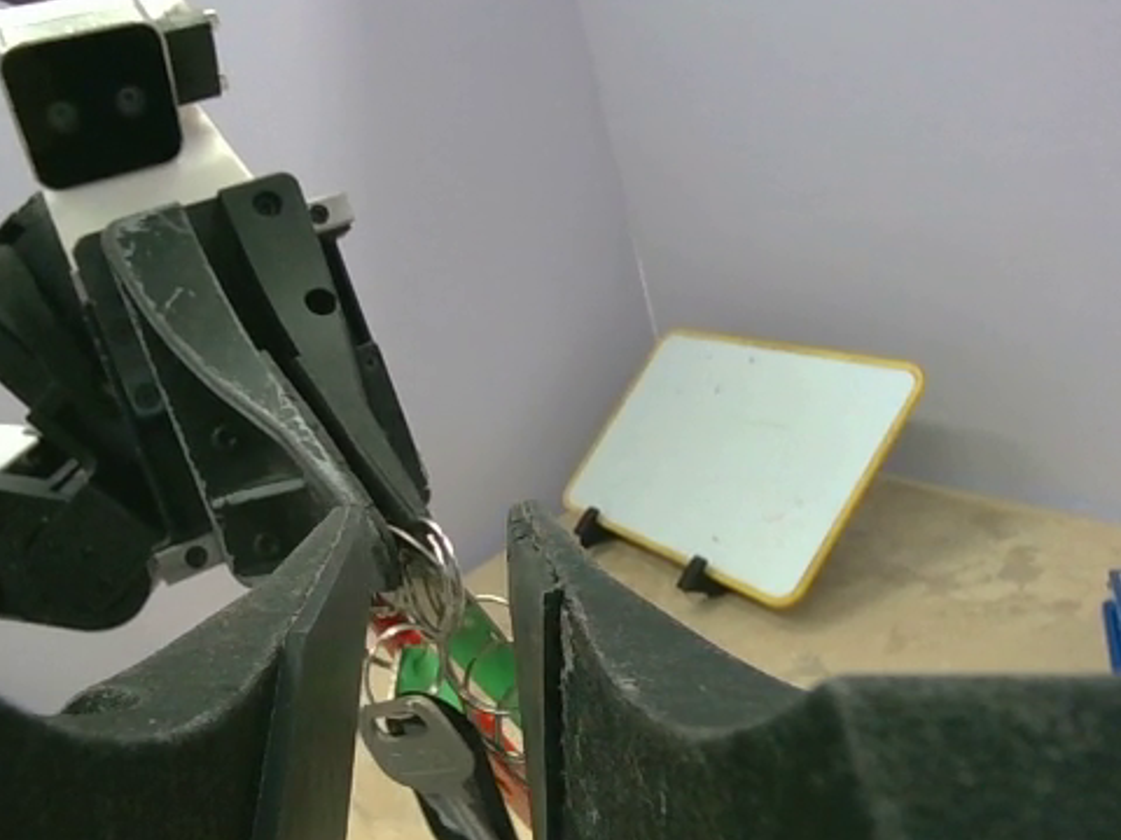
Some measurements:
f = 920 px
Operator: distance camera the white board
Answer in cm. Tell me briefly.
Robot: 76.3 centimeters or so.
